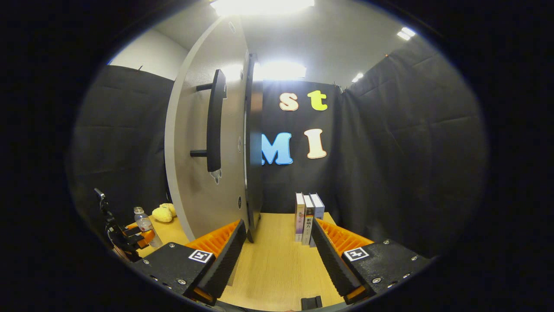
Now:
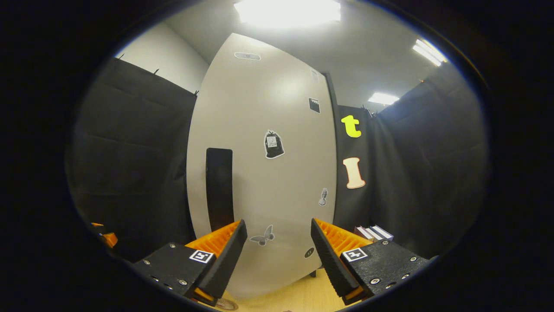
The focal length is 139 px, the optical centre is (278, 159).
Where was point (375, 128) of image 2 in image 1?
[342, 102]
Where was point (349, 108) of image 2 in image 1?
[318, 84]
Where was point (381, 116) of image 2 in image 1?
[349, 90]
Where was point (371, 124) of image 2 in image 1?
[339, 98]
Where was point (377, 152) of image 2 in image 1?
[346, 127]
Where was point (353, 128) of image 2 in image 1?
[319, 102]
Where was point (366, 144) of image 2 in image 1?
[332, 117]
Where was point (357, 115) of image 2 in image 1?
[326, 91]
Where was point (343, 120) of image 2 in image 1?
[309, 95]
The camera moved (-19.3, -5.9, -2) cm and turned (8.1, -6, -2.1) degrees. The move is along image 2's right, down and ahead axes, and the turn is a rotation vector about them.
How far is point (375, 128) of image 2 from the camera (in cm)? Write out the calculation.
Same point in image 1: (342, 102)
Lens distortion: too large to triangulate
Depth by eye ≈ 101.4 cm
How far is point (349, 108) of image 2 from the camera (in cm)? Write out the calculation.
Same point in image 1: (318, 84)
Lens distortion: too large to triangulate
Depth by eye ≈ 119.0 cm
